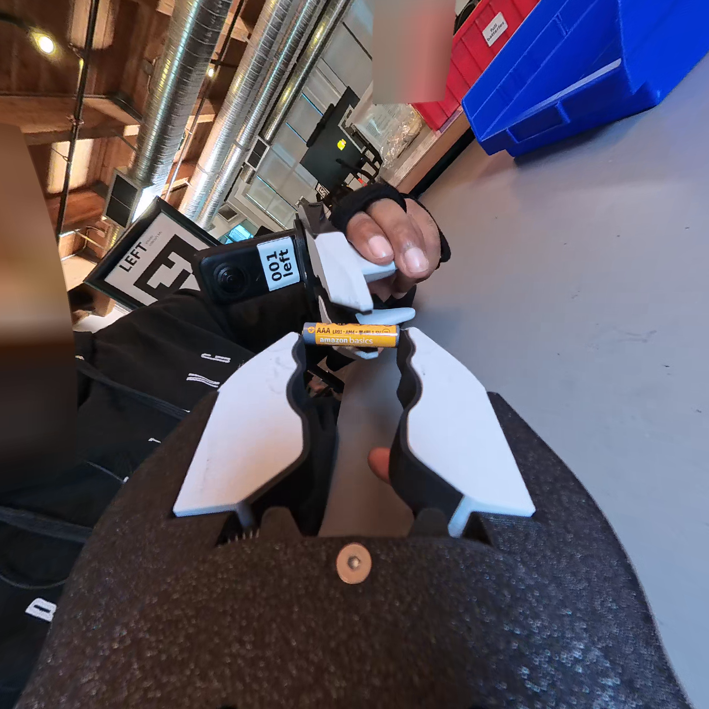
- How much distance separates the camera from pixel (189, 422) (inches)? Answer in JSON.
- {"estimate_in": 3}
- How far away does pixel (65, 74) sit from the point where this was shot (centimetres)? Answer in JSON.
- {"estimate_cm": 280}
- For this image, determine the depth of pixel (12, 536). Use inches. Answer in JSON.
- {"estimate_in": 8}
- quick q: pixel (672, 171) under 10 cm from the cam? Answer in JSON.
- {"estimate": false}
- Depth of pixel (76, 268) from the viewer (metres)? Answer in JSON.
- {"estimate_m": 4.12}
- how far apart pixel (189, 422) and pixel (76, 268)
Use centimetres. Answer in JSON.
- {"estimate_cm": 568}
